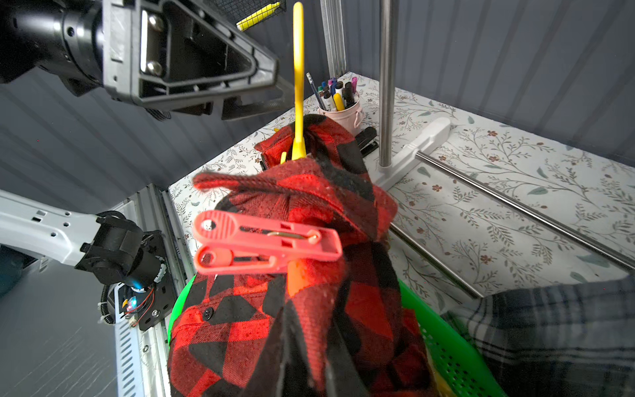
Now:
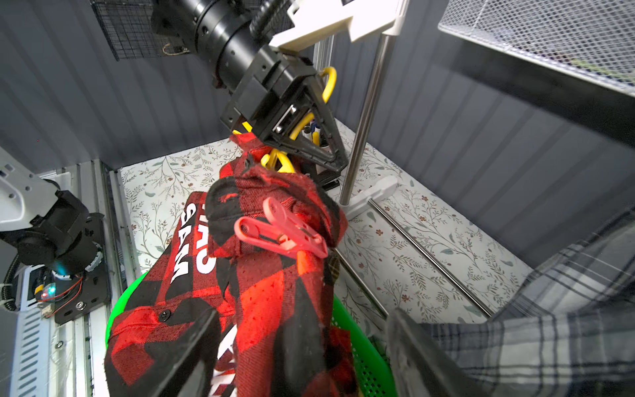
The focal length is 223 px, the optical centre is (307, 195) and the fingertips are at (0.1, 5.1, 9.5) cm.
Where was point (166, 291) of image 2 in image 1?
[210, 288]
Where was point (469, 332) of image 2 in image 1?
[599, 295]
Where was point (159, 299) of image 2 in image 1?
[205, 298]
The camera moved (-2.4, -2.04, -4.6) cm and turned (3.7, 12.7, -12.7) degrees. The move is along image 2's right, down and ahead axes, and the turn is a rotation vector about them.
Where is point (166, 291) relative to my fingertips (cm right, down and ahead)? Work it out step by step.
Same point in image 1: (210, 288)
Lens distortion: small
Corrected for the turn = (210, 288) rotated by (-3.7, -12.7, 12.7) degrees = (115, 287)
Disparity in x = 115 - 166 = -51 px
Pixels from centre = 115 - 307 = -192 px
Depth = (focal length * move right - pixels from centre * move ahead) / disparity = (223 * (-2.4) - (-192) * (-4.6)) / (-51) = (-535.2 - 883.2) / (-51) = -1418.4 / (-51) = 27.8 cm
Right of the camera ~ -17.6 cm
Down from the camera ~ 11.3 cm
Offset = (right, down, depth) - fingertips = (-17.6, 11.3, 27.8) - (0.1, 5.1, 9.5) = (-17.7, 6.2, 18.3) cm
Would closing now pinch that exact spot? no
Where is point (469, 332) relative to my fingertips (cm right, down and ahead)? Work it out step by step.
Same point in image 1: (599, 295)
Lens distortion: small
Corrected for the turn = (599, 295) rotated by (-3.7, -12.7, 12.7) degrees = (478, 337)
Disparity in x = 478 - 469 = 9 px, too small to triangulate
Estimated depth ~ 20.6 cm
Right of the camera ~ 15.0 cm
Down from the camera ~ 11.9 cm
Offset = (right, down, depth) - fingertips = (15.0, 11.9, 20.6) - (0.1, 5.1, 9.5) = (14.9, 6.8, 11.1) cm
Would closing now pinch that exact spot? no
